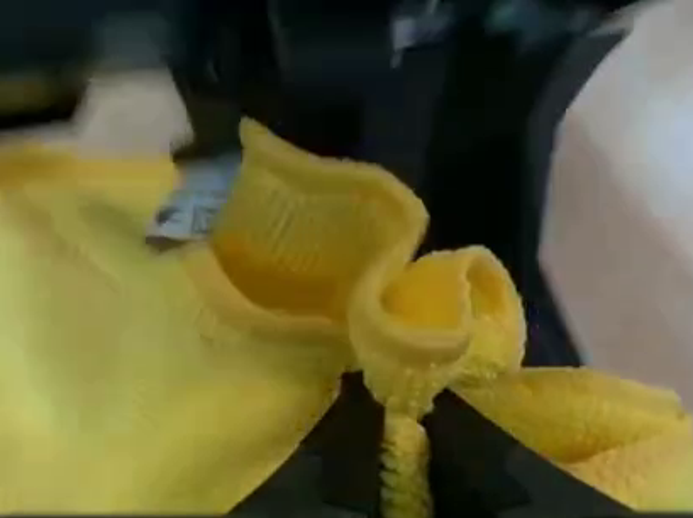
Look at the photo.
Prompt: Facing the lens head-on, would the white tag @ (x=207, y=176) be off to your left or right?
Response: right

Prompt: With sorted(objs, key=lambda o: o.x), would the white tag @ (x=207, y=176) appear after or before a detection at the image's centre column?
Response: before

